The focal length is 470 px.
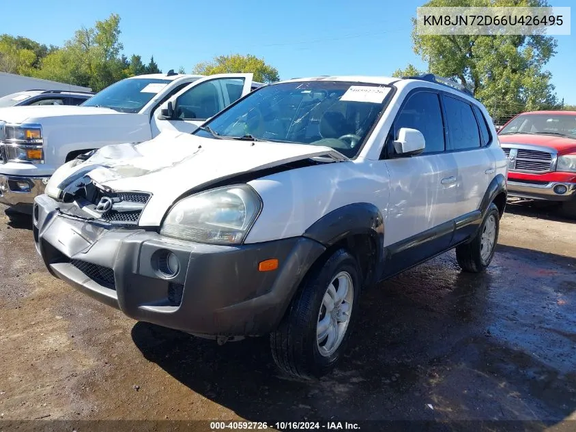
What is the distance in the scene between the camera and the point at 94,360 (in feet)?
9.46

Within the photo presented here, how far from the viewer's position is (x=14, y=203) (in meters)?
4.92

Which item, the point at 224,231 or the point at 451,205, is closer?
the point at 224,231

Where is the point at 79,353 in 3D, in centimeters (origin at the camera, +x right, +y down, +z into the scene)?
(-132, 87, 295)

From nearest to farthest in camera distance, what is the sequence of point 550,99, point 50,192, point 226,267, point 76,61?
point 226,267 → point 50,192 → point 550,99 → point 76,61

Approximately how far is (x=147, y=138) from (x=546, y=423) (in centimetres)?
514

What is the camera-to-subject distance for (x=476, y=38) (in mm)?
33834

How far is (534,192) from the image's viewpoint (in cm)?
864

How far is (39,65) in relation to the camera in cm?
6809

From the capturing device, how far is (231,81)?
6645 millimetres

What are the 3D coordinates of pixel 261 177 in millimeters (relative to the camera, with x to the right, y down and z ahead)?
(-142, -204, 2443)

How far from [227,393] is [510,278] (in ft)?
12.3

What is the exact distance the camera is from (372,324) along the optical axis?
364cm

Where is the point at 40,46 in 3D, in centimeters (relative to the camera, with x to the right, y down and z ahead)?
(-3944, -2698, 7422)

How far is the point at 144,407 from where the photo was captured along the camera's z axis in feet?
8.06

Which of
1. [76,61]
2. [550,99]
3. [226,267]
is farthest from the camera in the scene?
[76,61]

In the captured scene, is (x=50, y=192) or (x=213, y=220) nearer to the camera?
(x=213, y=220)

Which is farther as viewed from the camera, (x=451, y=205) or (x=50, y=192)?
(x=451, y=205)

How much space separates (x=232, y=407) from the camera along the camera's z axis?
2.50 m

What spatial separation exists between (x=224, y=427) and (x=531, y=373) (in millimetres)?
2066

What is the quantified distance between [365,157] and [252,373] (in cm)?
153

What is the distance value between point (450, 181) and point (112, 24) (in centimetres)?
6437

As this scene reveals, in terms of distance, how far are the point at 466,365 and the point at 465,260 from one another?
217 centimetres
